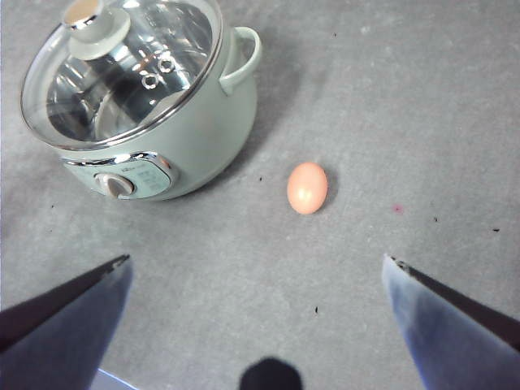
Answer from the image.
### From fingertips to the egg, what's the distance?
9.8 inches.

